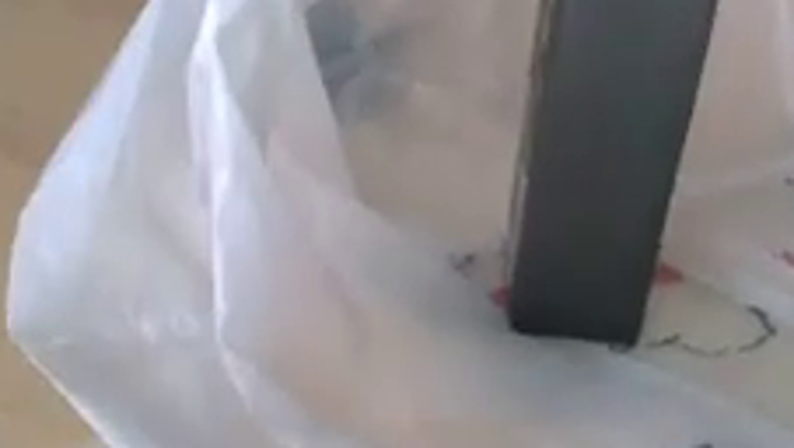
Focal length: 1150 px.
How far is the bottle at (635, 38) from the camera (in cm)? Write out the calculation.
Real size ≈ 3.3 cm
Opposite edges: (541, 23), (703, 49)
Apparent size = √((703 - 541)² + (49 - 23)²) = 164 px
Depth = focal length · real size / apparent size = 1150 · 3.3 / 164 = 23.1 cm
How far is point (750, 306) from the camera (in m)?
0.29
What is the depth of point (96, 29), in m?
0.46
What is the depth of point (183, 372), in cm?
18.7
